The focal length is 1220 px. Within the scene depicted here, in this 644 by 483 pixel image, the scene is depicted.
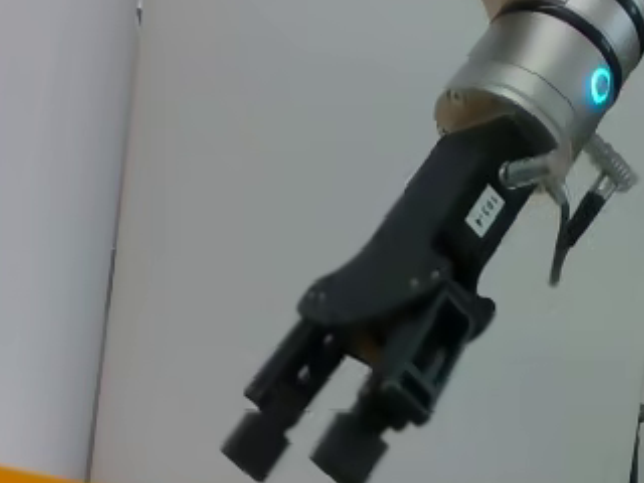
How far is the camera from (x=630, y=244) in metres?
0.827

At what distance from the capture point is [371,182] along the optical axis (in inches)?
34.26

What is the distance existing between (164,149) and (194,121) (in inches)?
1.20

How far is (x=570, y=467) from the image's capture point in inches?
33.22

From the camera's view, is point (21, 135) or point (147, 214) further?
point (147, 214)

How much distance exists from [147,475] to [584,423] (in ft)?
1.058

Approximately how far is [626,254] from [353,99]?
220 millimetres

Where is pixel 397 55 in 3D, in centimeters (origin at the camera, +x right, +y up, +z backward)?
(5.3, 13.0, -86.2)

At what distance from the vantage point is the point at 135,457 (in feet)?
3.004

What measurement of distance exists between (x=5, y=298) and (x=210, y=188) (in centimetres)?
18.3

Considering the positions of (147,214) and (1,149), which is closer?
(1,149)

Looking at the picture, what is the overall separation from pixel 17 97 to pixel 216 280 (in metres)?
0.208

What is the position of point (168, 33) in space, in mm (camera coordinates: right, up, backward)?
(-110, 150, -903)

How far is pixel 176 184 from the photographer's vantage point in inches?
35.61

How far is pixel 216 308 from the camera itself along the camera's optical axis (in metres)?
0.900

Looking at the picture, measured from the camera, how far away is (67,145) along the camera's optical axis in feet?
2.722

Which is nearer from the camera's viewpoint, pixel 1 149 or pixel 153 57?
pixel 1 149

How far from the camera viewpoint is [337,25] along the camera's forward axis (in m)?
0.872

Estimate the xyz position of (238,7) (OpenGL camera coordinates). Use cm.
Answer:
(-5.9, 16.7, -89.0)

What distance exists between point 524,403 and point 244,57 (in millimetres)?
317

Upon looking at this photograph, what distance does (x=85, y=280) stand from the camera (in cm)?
87.9
